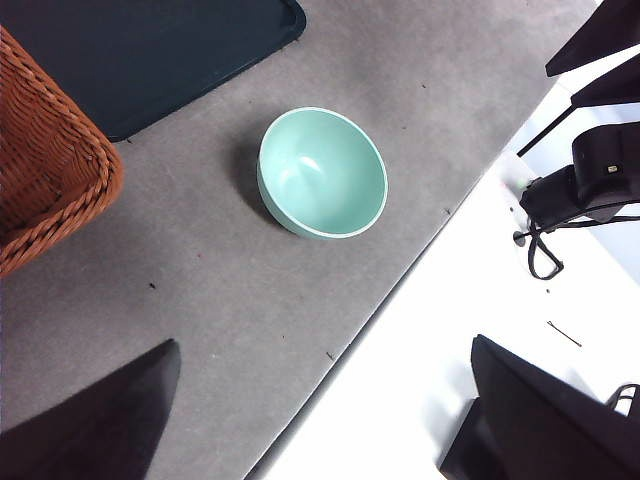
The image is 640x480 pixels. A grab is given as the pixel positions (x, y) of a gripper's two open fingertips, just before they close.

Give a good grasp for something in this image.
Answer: [[244, 121], [301, 163]]

